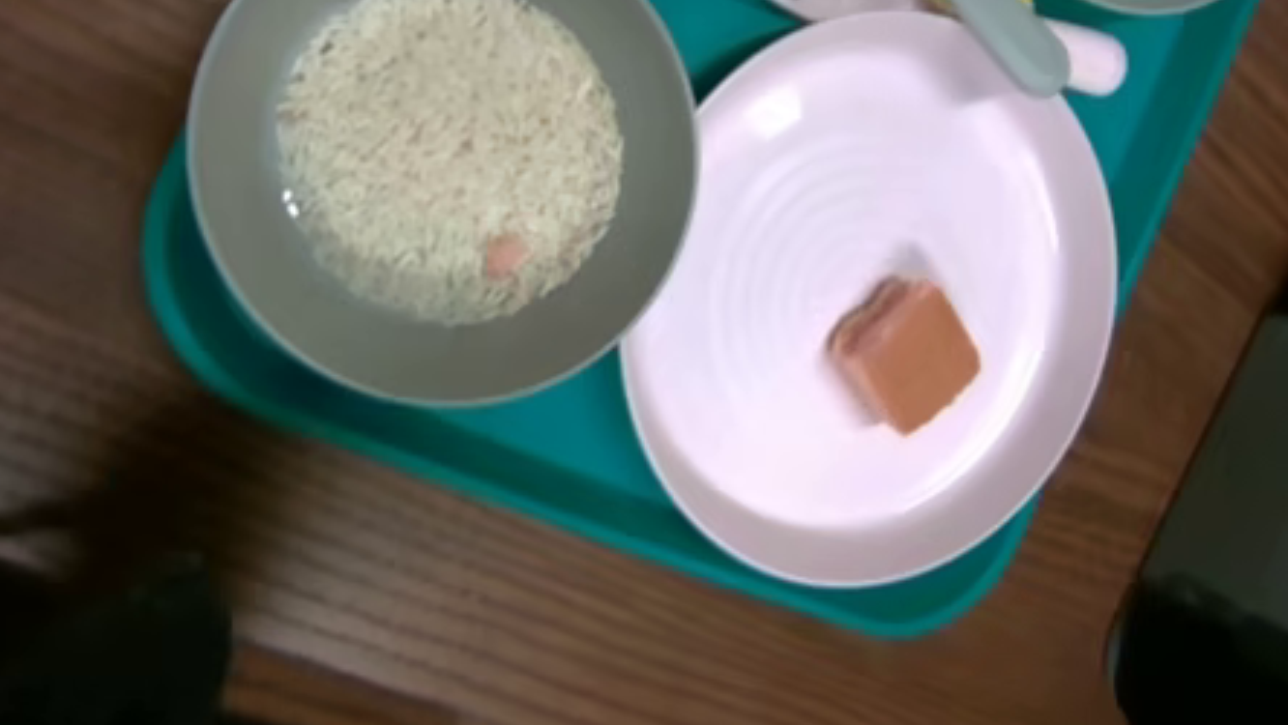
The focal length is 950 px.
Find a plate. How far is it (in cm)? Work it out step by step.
Position in the image: (889, 166)
Edges: (787, 579), (969, 34)
Span in pixels = √((969 − 787)² + (579 − 34)²) = 575 px
Actual span ≈ 18.5 cm
Distance from the camera = focal length × actual span / span in pixels = 950 × 18.5 / 575 = 30.6 cm
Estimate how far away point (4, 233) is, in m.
0.234
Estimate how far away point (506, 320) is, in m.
0.269
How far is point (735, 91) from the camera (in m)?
0.281
